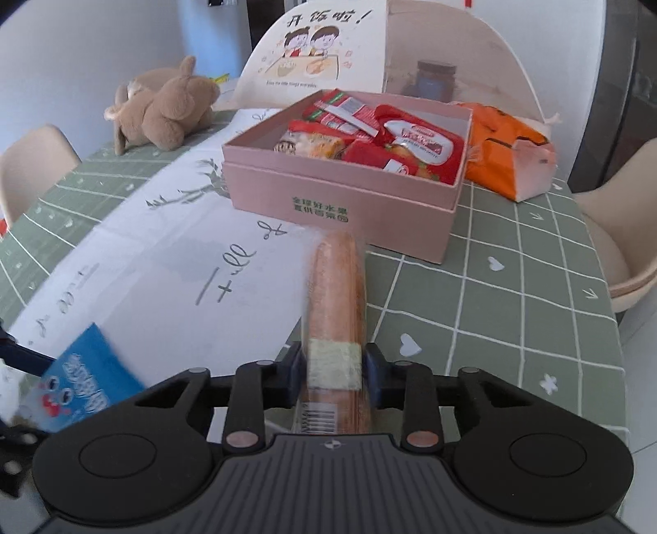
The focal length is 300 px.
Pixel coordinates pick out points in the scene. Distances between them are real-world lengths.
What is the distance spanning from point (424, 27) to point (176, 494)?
63.1 centimetres

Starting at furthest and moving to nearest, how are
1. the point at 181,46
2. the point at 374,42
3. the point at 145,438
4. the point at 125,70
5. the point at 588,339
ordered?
the point at 181,46 → the point at 125,70 → the point at 374,42 → the point at 588,339 → the point at 145,438

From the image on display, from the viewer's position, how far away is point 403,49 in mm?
405

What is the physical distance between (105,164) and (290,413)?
570mm

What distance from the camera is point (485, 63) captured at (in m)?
0.411

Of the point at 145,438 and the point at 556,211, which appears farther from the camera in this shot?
the point at 556,211

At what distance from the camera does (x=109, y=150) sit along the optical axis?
0.486m

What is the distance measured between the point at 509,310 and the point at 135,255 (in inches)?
12.62

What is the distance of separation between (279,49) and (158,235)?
0.419m

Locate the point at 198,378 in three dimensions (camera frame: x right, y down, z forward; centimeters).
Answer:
(-4.0, 3.0, 8.2)

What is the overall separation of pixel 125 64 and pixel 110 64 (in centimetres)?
13.2

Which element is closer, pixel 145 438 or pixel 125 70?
pixel 145 438

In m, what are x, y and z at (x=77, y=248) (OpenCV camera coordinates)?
(-0.297, -0.032, 0.266)

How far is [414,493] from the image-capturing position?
0.134ft

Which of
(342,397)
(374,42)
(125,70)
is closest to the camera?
(342,397)

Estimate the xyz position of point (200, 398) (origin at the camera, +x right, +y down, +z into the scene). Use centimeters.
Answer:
(-3.6, 3.3, 7.4)

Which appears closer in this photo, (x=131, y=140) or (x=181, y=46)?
(x=131, y=140)

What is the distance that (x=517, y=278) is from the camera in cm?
21.1

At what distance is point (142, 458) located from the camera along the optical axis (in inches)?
1.69

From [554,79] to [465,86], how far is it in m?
1.447

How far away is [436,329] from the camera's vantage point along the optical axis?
186mm

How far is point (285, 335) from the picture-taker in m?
0.189

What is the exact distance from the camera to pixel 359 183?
20.4 centimetres
